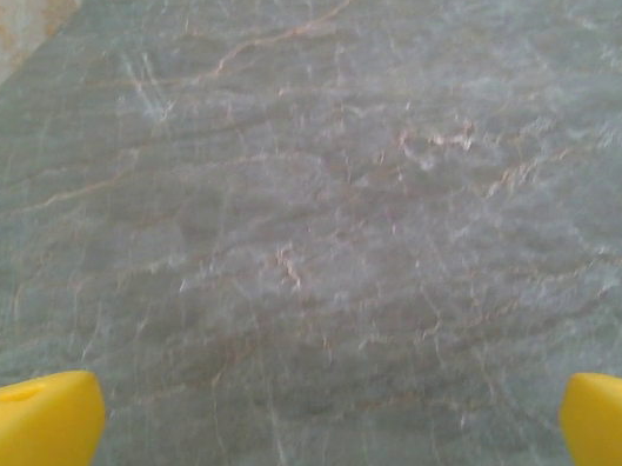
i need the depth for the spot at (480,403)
Roughly 15 centimetres.
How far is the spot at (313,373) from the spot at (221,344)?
Roughly 4 centimetres.
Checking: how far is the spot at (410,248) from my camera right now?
Roughly 19 centimetres.
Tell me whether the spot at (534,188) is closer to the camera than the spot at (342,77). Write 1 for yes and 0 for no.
1
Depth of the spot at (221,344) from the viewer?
Roughly 18 centimetres.
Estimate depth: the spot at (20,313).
Roughly 20 centimetres.
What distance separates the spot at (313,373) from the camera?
Roughly 17 centimetres.
